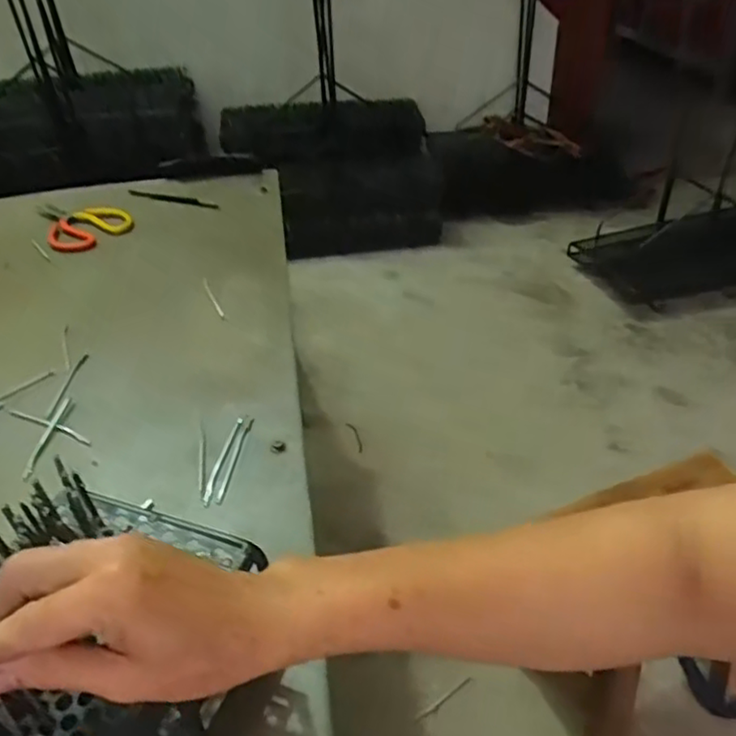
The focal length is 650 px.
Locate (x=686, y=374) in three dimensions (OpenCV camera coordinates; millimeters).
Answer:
(746, 16, 1510)

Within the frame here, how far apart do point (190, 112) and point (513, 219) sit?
1136 mm

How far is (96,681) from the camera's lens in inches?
10.67

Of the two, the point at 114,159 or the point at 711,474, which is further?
the point at 114,159

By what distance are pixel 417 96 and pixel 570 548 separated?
8.103 feet

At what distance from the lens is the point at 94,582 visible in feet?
0.87

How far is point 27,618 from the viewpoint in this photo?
0.873 feet

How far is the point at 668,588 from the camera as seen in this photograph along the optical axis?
1.025 feet

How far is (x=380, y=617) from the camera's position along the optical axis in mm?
295

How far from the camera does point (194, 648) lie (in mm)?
270

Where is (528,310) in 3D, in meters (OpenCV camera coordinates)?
(0.447, -0.159, 1.796)

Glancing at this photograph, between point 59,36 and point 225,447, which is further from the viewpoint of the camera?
point 59,36

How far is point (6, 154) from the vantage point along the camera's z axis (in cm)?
178.7

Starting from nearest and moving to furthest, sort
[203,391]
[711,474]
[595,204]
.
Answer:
[203,391] → [711,474] → [595,204]

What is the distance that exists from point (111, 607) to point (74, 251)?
2.587ft

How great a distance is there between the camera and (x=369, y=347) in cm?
161.4

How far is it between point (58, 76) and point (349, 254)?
0.97 meters

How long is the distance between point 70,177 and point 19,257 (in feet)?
3.40

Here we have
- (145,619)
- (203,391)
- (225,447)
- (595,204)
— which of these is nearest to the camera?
(145,619)

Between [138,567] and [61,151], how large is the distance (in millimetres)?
1826

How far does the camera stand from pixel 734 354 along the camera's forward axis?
5.153 feet

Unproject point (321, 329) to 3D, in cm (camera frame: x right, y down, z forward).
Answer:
(-11.6, -9.6, 161.4)

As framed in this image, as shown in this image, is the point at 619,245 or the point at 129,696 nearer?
the point at 129,696
